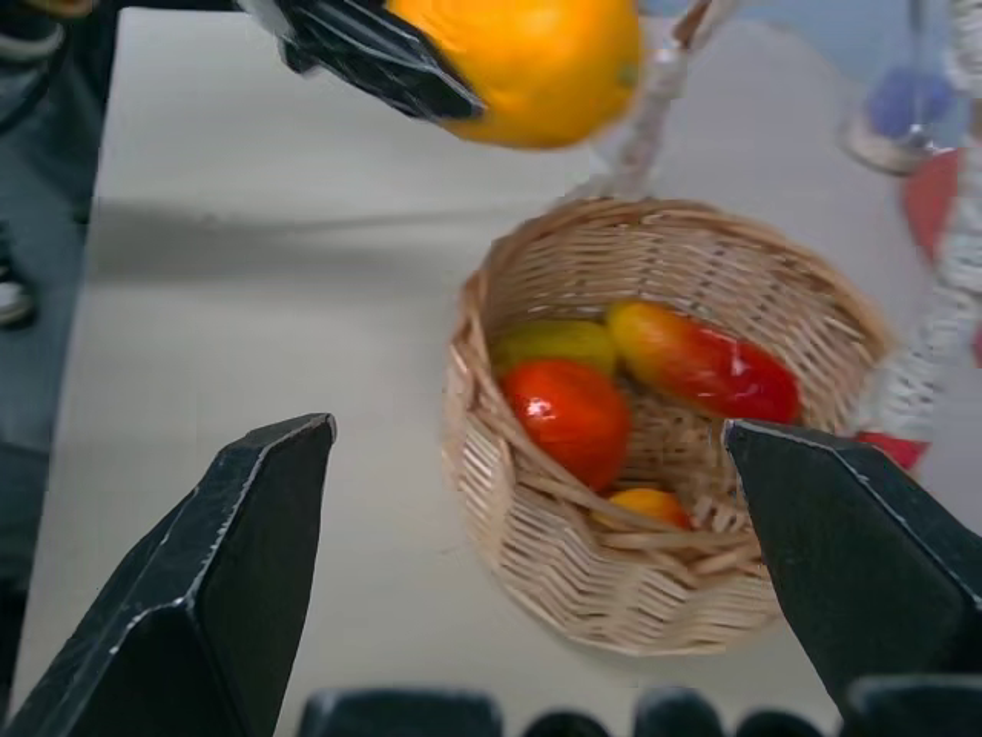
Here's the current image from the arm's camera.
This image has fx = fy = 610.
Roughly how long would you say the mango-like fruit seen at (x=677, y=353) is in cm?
about 10.4 cm
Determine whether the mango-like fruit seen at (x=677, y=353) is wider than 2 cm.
yes
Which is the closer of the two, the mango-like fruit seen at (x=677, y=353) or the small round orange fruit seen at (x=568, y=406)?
the small round orange fruit
